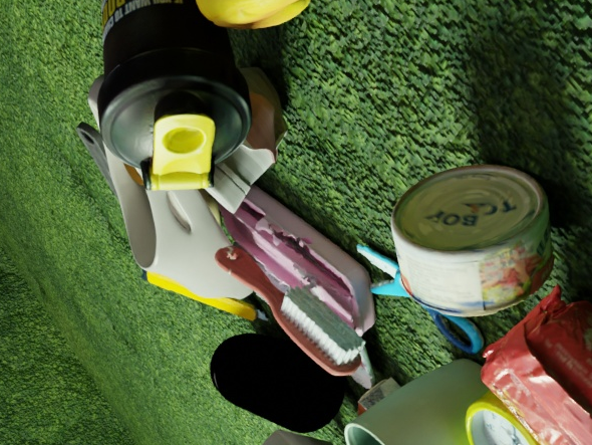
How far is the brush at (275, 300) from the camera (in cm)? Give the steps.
Opposite edges: (218, 249), (353, 374)
Real span across the line of sight ≈ 15.6 cm
Span in pixels = sqrt((353 - 218)^2 + (374 - 249)^2) = 184 px
Focal length ≈ 920 px
Depth = focal length * real span / span in pixels = 920 * 15.6 / 184 = 78.0 cm
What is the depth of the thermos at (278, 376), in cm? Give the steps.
Opposite edges: (213, 352), (339, 410)
Real span across the line of sight ≈ 15.0 cm
Span in pixels = sqrt((339 - 213)^2 + (410 - 352)^2) = 139 px
Depth = focal length * real span / span in pixels = 920 * 15.0 / 139 = 99.3 cm
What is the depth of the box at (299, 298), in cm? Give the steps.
Opposite edges: (219, 210), (370, 361)
Real span across the line of sight ≈ 19.5 cm
Span in pixels = sqrt((370 - 219)^2 + (361 - 210)^2) = 214 px
Depth = focal length * real span / span in pixels = 920 * 19.5 / 214 = 83.8 cm
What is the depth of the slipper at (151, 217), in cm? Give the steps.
Opposite edges: (79, 127), (251, 294)
Real span across the line of sight ≈ 21.6 cm
Span in pixels = sqrt((251 - 79)^2 + (294 - 127)^2) = 240 px
Depth = focal length * real span / span in pixels = 920 * 21.6 / 240 = 82.8 cm
